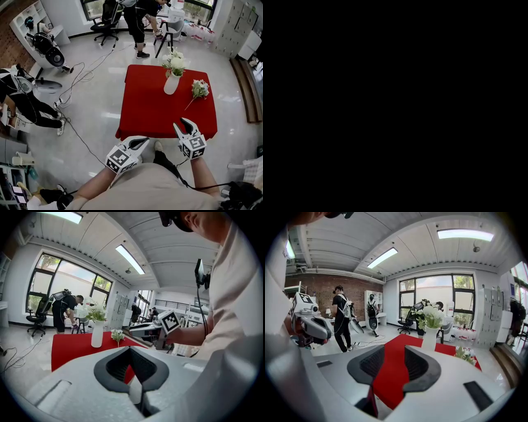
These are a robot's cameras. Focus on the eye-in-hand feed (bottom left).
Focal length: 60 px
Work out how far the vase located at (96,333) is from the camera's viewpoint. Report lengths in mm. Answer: Close to 460 mm.
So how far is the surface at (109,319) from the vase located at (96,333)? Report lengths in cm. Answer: That's roughly 255.5 cm.
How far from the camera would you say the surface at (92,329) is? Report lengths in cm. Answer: Looks like 231.8 cm.
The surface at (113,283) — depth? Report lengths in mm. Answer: Approximately 3068 mm.
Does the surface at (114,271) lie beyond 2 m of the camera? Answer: Yes.
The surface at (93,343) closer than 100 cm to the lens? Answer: Yes.
